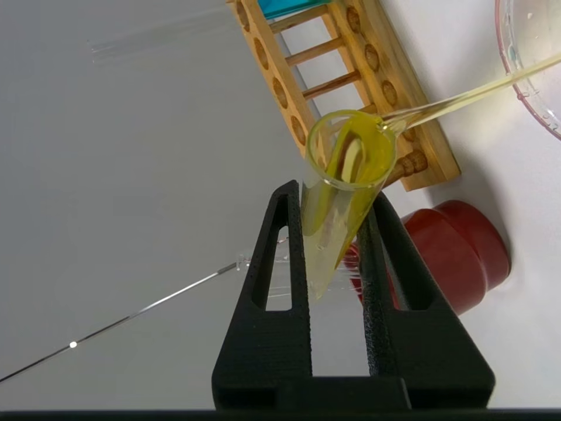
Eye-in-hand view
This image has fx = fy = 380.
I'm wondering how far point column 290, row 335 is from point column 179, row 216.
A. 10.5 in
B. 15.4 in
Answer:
B. 15.4 in
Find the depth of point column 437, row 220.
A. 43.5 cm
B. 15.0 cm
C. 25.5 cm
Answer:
C. 25.5 cm
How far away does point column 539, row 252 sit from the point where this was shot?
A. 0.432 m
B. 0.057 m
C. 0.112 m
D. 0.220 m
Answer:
D. 0.220 m
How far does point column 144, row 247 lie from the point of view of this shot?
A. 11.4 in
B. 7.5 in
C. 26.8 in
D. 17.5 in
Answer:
D. 17.5 in
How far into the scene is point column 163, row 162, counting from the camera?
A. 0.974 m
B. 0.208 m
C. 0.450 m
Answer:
C. 0.450 m
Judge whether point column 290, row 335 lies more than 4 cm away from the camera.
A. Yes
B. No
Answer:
A. Yes
